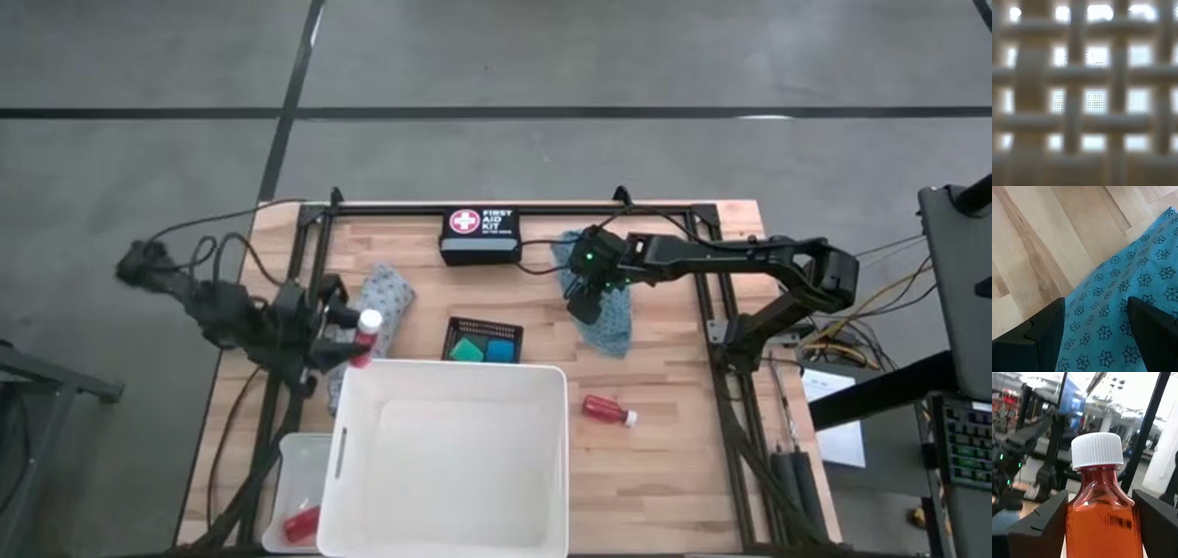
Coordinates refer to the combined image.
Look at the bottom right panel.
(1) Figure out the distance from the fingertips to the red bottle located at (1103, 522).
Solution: ~3.0 cm
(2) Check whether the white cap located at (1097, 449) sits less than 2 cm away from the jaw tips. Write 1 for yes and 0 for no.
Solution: 0
